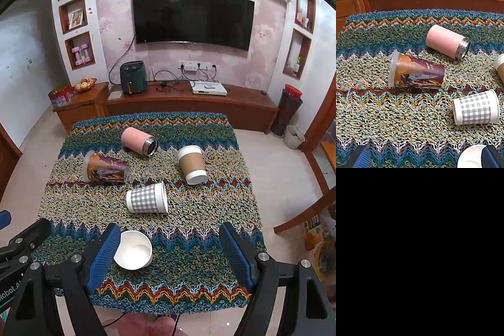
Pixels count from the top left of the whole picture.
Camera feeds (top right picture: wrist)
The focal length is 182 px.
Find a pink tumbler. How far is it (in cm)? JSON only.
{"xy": [447, 45], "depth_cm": 42.8}
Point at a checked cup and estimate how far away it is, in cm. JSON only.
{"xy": [475, 107], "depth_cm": 33.3}
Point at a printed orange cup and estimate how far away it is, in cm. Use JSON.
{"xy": [416, 75], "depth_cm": 37.1}
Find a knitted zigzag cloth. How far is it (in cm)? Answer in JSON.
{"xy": [393, 121], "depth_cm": 38.7}
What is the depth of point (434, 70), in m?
0.377
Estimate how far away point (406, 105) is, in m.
0.403
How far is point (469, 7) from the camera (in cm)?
128.0
